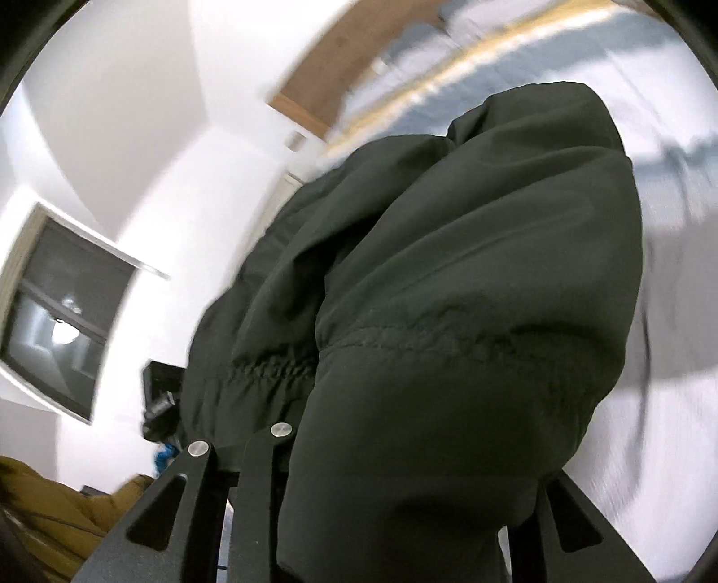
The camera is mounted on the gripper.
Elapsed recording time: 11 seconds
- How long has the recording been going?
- The recording has been going for 11 seconds.
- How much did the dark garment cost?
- I can't tell the garment's price from this photo.
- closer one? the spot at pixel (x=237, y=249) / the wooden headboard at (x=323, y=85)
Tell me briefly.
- The wooden headboard at (x=323, y=85) is closer.
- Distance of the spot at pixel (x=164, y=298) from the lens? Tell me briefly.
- 1.262 metres from the camera.
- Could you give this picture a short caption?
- A gripper holds up a bundled dark garment beside a bed with striped bedding.
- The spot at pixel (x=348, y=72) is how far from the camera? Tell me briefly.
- Somewhere near 1.059 metres.
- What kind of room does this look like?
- A bedroom
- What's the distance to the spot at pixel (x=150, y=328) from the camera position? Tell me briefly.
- The camera is 1.189 metres from the spot at pixel (x=150, y=328).
